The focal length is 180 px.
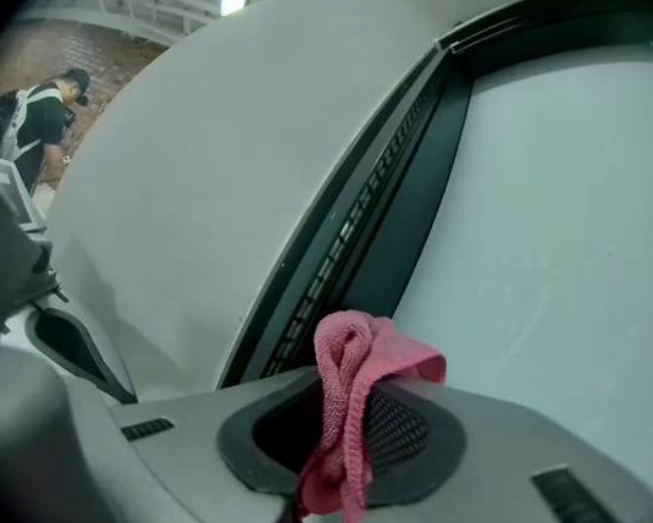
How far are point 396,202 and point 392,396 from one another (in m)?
0.141

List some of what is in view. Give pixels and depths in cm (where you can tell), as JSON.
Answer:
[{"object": "glass", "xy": [581, 237]}, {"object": "person", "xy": [44, 120]}, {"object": "cloth", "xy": [349, 408], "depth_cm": 8.6}]

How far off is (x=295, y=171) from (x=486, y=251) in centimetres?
20.3

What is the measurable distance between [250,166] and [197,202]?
0.211ft

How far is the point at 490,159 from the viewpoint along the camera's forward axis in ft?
0.482

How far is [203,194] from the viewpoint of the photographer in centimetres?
16.3

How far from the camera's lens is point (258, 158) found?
183 mm

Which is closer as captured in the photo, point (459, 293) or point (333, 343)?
point (333, 343)

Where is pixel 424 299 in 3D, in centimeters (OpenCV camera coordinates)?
(8.2, 3.2, 14.0)

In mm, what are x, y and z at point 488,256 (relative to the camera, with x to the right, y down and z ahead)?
(123, -7, 110)

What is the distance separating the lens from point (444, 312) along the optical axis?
11.9 centimetres

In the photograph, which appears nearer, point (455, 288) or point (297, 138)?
point (455, 288)

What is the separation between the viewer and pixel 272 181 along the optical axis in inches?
7.51

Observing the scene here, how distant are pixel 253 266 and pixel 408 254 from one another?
15.3 centimetres

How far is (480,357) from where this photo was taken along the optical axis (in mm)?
82

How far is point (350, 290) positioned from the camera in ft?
0.432

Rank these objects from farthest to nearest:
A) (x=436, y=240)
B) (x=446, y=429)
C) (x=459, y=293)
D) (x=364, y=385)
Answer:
1. (x=436, y=240)
2. (x=459, y=293)
3. (x=364, y=385)
4. (x=446, y=429)

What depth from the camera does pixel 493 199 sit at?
0.413 ft
